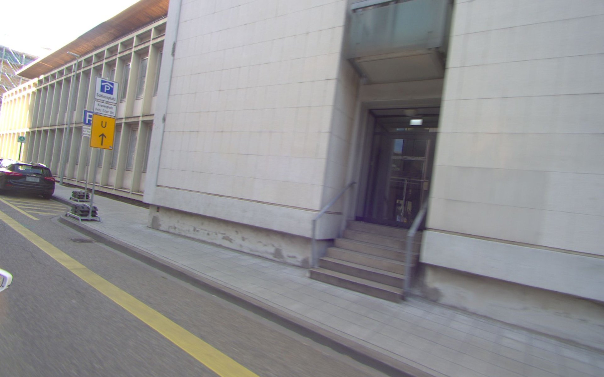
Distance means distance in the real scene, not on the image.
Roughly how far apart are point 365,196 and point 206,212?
3978 millimetres

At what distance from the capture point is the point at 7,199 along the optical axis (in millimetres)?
11961

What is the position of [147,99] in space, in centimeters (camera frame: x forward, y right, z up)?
(1553, -778, 468)

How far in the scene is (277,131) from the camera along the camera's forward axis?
21.9 feet

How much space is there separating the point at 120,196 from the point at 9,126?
30402mm

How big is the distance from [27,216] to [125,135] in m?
8.85

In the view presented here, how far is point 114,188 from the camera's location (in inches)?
650

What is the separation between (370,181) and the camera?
28.4 feet

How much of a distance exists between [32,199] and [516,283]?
662 inches

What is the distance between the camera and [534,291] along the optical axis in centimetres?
428

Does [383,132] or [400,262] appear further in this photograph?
[383,132]

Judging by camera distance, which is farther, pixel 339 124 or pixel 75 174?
pixel 75 174

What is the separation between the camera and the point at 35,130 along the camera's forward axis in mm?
27194

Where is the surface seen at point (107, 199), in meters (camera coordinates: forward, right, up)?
(15.96, -10.08, -0.12)

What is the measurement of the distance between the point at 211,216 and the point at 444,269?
17.0 feet

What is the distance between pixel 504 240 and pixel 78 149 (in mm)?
25277

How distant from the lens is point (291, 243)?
6441 mm

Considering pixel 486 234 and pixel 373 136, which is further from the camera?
pixel 373 136

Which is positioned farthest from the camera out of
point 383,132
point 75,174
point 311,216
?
point 75,174

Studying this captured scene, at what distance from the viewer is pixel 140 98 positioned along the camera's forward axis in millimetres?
16395

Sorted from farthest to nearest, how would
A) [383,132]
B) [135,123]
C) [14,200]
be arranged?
[135,123], [14,200], [383,132]

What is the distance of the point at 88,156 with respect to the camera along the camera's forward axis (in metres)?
20.2

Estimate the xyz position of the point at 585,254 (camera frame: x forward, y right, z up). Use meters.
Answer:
(3.98, 3.62, -0.71)
